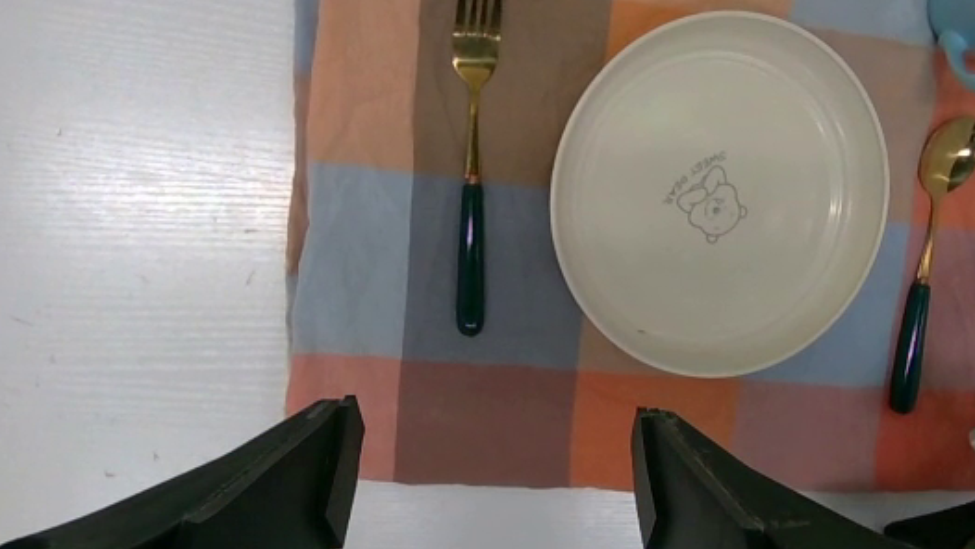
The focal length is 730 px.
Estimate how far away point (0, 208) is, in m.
0.358
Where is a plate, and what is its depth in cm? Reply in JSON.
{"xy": [720, 190], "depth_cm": 41.8}
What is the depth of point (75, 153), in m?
0.359
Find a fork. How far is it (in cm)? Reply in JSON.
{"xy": [477, 10], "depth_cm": 37.0}
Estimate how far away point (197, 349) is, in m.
0.389
